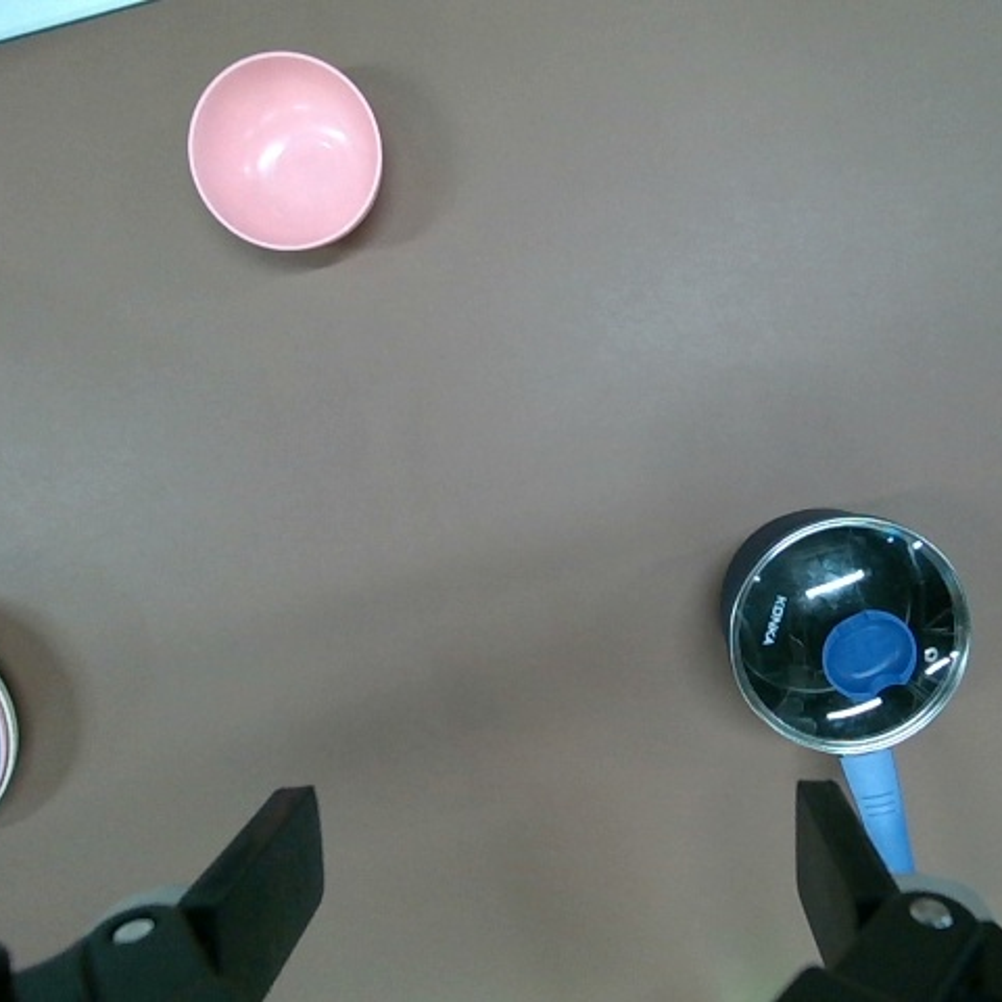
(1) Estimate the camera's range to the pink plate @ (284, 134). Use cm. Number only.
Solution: 59.5
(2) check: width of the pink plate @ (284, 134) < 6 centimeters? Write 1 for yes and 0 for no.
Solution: 0
